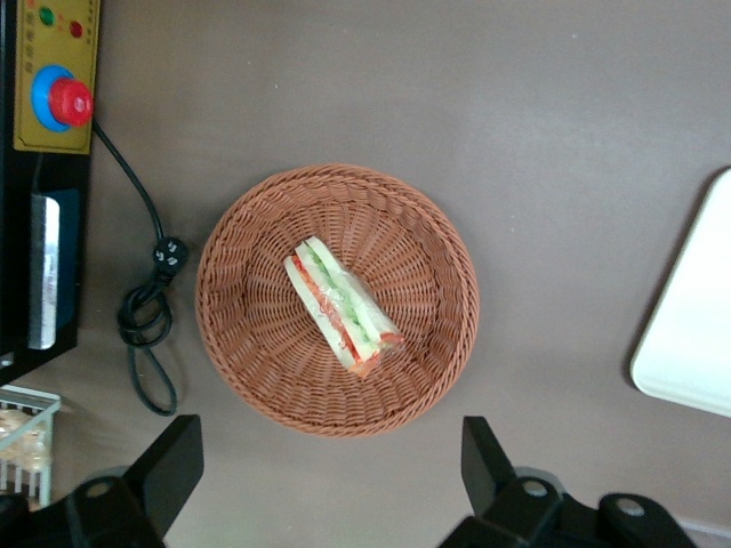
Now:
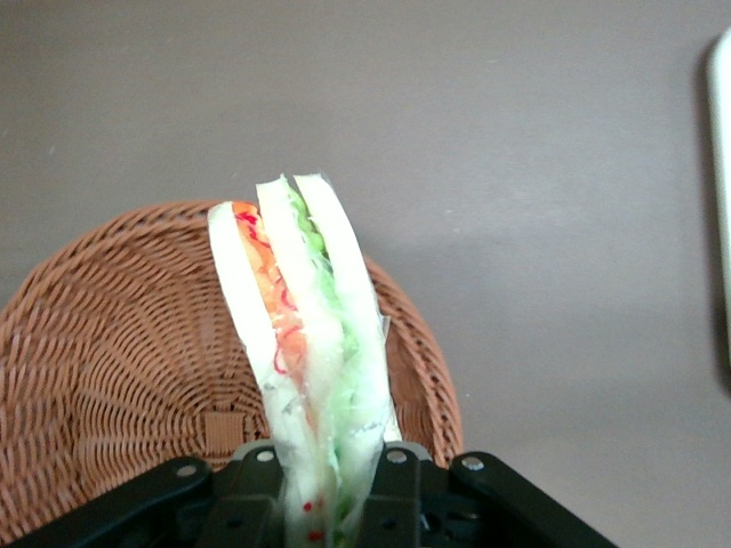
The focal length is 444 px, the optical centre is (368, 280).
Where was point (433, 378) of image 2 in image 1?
[468, 313]
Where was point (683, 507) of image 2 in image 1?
[566, 421]
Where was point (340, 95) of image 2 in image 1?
[476, 117]
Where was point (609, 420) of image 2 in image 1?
[549, 366]
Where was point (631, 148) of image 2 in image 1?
[638, 218]
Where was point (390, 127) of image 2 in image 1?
[498, 150]
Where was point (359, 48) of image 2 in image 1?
[500, 88]
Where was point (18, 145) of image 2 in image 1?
[256, 74]
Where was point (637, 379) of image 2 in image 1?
[575, 350]
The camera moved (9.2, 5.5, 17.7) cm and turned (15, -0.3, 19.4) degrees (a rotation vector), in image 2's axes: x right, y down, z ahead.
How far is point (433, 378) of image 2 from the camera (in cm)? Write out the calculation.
Match in image 1: (468, 313)
Lens distortion: small
Corrected for the turn = (468, 313) rotated by (-15, 0.3, -19.4) degrees = (501, 394)
Parallax in x = 501 − 433 = 68 px
Pixels from centre = 501 − 368 = 133 px
Depth = (focal length × move right − pixels from centre × move ahead) / parallax = (444 × 9.2 − 133 × 17.7) / 68 = (4084.8 − 2354.1) / 68 = 1730.7 / 68 = 25.5 cm
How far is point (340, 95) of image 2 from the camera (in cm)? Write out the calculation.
Match in image 1: (476, 117)
Lens distortion: small
Corrected for the turn = (476, 117) rotated by (-15, 0.3, -19.4) degrees = (434, 213)
Parallax in y = 213 − 95 = 118 px
Pixels from centre = 213 − 280 = -67 px
Depth = (focal length × move down − pixels from centre × move ahead) / parallax = (444 × 5.5 − (-67) × 17.7) / 118 = (2442 − (-1185.9)) / 118 = 3627.9 / 118 = 30.7 cm
